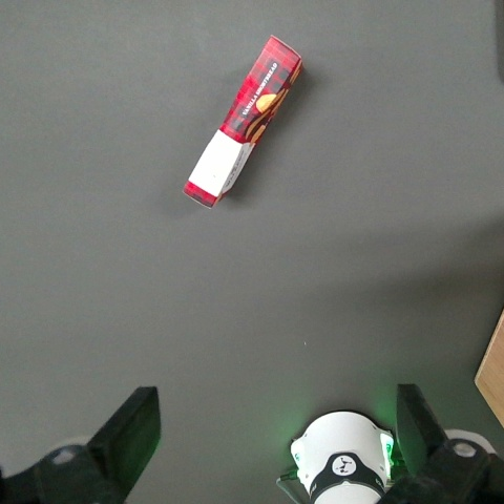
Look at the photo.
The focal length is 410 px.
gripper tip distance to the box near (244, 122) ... 15.1 inches
